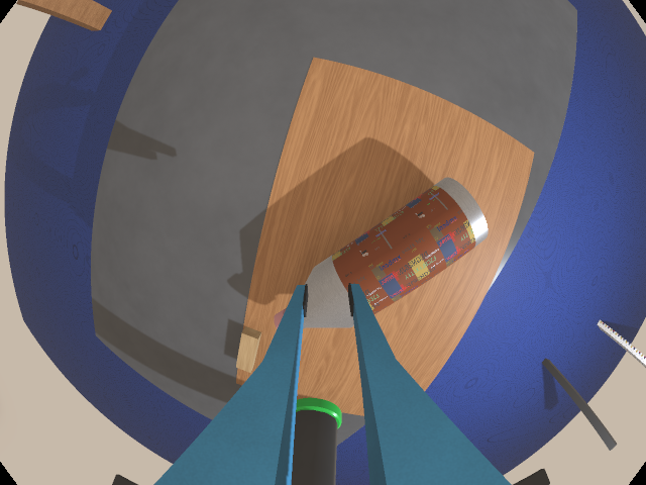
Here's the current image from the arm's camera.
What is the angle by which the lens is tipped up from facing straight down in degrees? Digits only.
15
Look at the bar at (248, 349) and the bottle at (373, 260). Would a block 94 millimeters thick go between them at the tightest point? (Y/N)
N
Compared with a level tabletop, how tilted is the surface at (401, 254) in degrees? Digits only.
22
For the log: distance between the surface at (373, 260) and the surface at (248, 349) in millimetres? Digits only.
205
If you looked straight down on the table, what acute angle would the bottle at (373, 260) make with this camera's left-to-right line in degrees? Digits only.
36
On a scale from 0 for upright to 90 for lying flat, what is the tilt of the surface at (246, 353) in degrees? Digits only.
90
